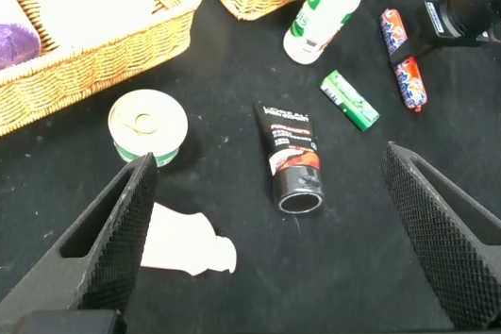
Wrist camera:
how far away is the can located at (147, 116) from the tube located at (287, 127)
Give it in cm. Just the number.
14.1
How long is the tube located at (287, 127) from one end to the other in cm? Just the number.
11.9
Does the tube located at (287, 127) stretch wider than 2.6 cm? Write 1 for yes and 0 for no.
1
